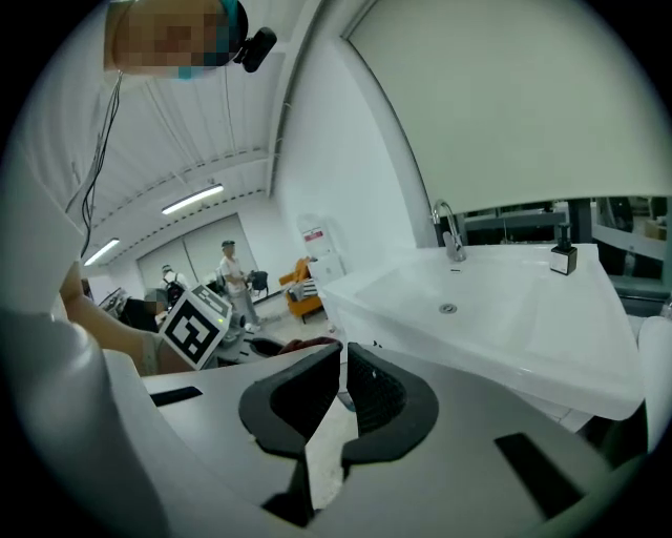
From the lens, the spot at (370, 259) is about 1.2 m away.
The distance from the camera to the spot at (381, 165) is 0.8 m.
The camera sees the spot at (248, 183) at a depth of 3.1 m.
